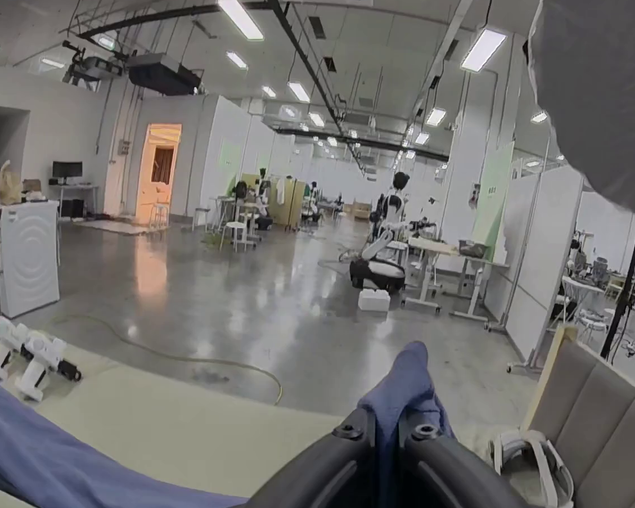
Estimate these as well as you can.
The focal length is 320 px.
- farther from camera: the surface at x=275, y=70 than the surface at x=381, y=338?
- yes
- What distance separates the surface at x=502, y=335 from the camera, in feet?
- 9.6 ft
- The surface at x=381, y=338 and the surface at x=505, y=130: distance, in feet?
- 15.6 ft
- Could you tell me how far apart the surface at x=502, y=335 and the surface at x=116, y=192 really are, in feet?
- 25.9 ft
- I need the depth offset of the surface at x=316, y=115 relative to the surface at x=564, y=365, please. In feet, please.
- 22.1 ft
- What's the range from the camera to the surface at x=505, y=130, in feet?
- 16.1 ft
